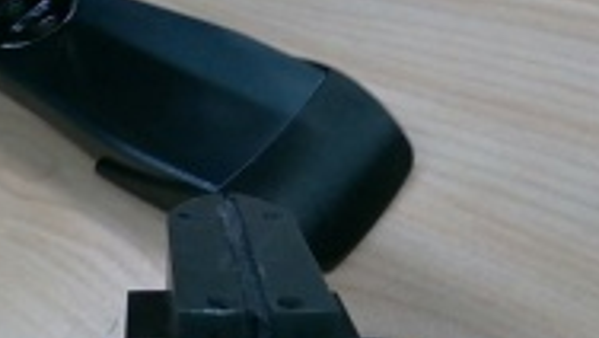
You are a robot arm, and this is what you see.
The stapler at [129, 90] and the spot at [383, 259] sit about 7 cm from each other.
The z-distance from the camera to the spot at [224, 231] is 9 cm.
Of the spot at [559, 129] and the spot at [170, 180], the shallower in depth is the spot at [170, 180].
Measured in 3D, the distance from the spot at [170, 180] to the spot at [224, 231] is 6 cm.
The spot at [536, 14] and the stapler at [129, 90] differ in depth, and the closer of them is the stapler at [129, 90].
